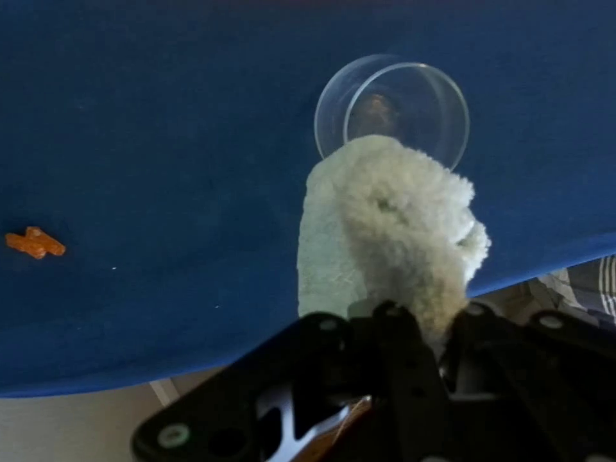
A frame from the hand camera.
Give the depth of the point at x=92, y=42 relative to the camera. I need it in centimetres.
33.4
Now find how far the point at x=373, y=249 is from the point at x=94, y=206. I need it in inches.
11.7
